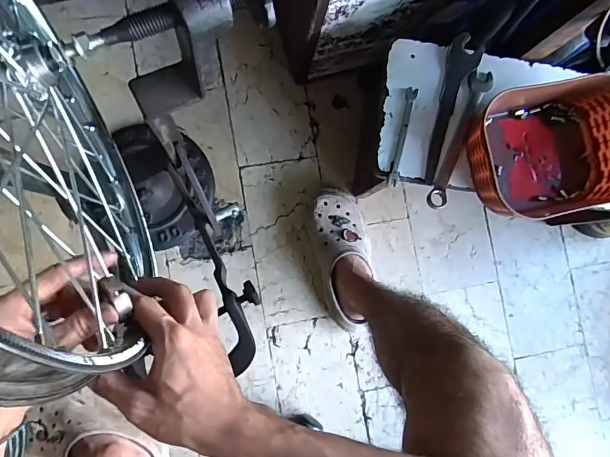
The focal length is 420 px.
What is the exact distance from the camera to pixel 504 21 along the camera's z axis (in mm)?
533

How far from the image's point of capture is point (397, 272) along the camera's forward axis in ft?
2.640

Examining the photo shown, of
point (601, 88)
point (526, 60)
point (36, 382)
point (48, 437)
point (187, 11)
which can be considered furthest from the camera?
point (48, 437)

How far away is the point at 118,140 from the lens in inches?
28.94

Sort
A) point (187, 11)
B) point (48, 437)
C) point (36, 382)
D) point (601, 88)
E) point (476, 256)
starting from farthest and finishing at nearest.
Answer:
point (476, 256), point (48, 437), point (601, 88), point (187, 11), point (36, 382)

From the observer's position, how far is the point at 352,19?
60.0 centimetres

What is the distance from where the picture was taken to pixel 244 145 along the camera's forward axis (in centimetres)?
77.7

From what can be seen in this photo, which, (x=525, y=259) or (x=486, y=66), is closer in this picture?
(x=486, y=66)

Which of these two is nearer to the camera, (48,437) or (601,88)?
(601,88)

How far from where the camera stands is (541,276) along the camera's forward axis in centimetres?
82.7

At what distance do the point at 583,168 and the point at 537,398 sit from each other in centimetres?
47.2

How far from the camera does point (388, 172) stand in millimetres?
556

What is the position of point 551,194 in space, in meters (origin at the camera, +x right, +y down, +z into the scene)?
(0.337, -0.046, 0.574)

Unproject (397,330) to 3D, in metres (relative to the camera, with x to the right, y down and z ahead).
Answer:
(0.098, 0.108, 0.445)

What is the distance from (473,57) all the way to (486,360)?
426mm

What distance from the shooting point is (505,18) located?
528 mm

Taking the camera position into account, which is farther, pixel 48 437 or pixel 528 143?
pixel 48 437

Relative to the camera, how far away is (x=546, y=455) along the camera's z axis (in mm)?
296

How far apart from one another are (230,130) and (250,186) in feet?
0.361

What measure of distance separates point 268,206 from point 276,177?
56 mm

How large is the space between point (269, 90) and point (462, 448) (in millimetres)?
670

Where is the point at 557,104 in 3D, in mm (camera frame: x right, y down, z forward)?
(354, -174, 590)

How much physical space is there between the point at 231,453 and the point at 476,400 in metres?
0.174
